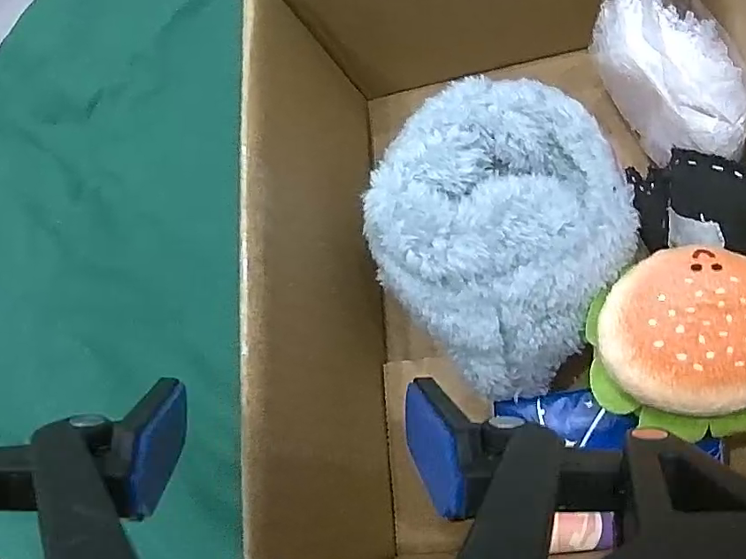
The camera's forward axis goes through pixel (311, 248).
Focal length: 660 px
Input: In inches, what is the displacement from the camera's optical center to the small black stitched pouch? Use the axes x right, y down, z forward.
Output: 4.3, -0.4, 6.0
Input: Estimate where the orange burger plush is relative to the camera in 3D, returning x, y, z in inches with axes x right, y down, z forward.
Output: 3.6, 0.9, 5.1
